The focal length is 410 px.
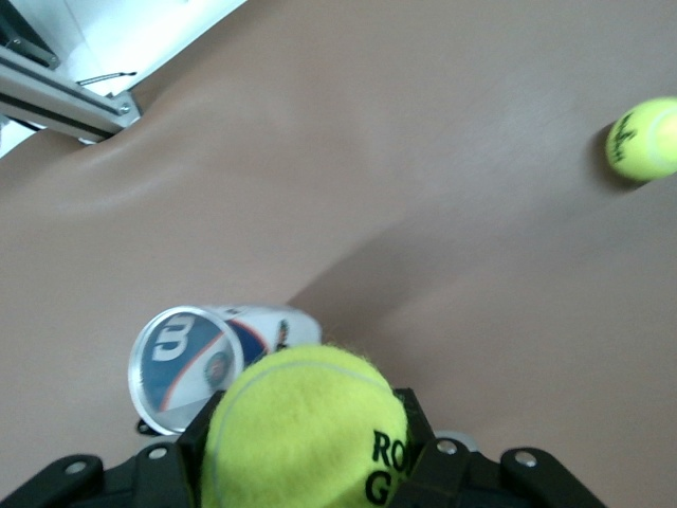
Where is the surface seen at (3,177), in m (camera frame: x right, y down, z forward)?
(-0.405, -0.094, 0.487)

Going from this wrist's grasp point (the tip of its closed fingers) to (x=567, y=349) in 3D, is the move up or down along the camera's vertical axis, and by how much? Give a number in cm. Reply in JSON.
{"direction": "down", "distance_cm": 3.6}

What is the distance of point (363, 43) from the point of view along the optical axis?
0.43m

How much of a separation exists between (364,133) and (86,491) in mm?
390

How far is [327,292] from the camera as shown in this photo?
0.44m

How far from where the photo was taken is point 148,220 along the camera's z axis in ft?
1.53

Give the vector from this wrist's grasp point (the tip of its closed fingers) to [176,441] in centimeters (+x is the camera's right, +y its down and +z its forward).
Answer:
(-3.7, -0.5, -4.5)

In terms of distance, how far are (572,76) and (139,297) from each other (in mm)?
522

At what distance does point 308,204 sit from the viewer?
442 millimetres

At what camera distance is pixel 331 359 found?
0.419ft

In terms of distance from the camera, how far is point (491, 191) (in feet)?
1.37

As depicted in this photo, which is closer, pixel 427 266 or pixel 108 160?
pixel 427 266

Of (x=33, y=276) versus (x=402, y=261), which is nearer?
(x=402, y=261)

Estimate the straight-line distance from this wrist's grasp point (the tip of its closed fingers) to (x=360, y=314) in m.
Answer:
0.28

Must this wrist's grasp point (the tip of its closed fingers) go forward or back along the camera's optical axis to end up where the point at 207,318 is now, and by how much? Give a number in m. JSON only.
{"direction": "forward", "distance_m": 0.079}

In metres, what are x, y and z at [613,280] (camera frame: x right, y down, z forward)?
(0.271, 0.025, 0.405)

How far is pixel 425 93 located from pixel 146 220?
339 millimetres

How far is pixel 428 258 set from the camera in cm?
42.8

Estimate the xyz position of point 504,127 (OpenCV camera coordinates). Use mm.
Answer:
(165, -130, 413)

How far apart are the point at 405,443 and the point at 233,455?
0.159ft

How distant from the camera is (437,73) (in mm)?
419

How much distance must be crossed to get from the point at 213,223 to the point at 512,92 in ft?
1.13

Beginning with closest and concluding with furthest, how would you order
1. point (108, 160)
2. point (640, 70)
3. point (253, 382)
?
1. point (253, 382)
2. point (640, 70)
3. point (108, 160)

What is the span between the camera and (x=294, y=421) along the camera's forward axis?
11.0 cm

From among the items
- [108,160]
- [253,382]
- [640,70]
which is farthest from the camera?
[108,160]

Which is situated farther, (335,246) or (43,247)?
(43,247)

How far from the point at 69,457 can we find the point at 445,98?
419 mm
